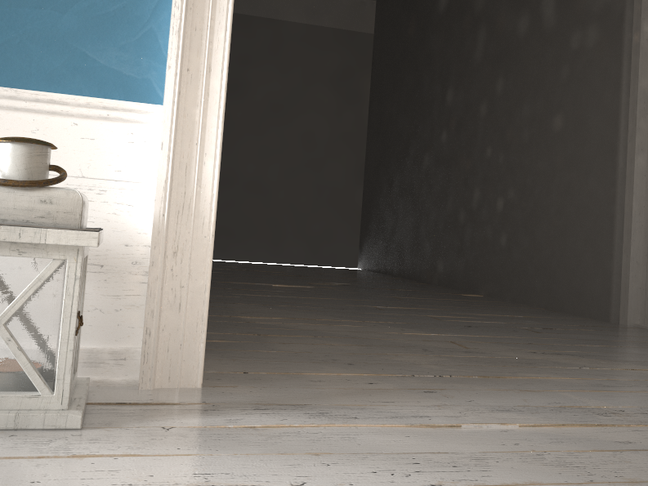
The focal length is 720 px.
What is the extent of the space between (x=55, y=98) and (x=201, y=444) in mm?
777

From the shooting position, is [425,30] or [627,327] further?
[425,30]

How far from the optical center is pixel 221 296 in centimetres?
366

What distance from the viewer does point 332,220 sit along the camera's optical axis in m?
7.88

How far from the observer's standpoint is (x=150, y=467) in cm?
105

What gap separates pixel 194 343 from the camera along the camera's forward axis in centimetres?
157

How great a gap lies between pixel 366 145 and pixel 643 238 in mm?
4553

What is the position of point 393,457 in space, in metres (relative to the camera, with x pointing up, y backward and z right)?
(-0.34, -1.17, 0.11)

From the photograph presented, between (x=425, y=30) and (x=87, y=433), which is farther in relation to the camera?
(x=425, y=30)

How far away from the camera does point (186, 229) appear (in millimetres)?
1550

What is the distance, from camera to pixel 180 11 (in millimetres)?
1511

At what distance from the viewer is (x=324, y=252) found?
25.8ft

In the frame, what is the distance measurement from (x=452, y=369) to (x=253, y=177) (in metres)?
5.85

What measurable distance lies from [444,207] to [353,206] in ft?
7.40

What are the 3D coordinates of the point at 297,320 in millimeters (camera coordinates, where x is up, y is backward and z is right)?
(-303, -2877, -105)

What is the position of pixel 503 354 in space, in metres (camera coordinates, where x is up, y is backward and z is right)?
(-0.36, -2.36, 0.58)

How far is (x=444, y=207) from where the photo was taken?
576cm

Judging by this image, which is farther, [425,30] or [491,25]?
[425,30]

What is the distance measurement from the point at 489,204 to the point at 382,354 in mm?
3063

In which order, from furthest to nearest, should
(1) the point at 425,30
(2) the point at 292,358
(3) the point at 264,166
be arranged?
(3) the point at 264,166
(1) the point at 425,30
(2) the point at 292,358

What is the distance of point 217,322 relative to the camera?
2.67m

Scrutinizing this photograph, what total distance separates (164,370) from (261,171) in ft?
20.4

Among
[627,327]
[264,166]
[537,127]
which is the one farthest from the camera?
[264,166]
